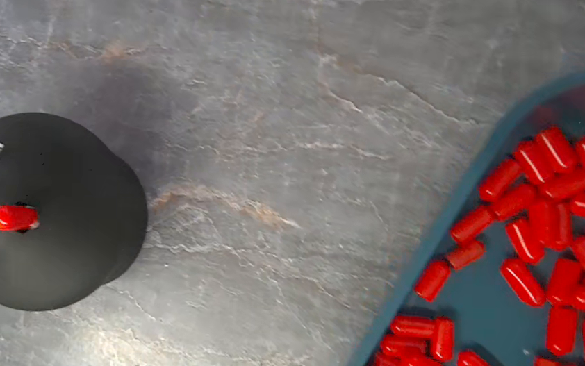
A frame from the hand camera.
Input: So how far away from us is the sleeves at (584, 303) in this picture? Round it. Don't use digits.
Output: twenty-eight centimetres
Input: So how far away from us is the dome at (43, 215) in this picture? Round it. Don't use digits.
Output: twenty-three centimetres
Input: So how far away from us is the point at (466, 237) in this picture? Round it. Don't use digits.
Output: twenty-nine centimetres
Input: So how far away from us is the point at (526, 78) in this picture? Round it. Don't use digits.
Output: thirty-one centimetres
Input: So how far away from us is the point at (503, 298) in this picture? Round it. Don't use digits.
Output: thirty centimetres
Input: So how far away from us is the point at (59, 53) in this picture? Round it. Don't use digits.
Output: thirty-five centimetres
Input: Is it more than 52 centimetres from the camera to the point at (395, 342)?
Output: no
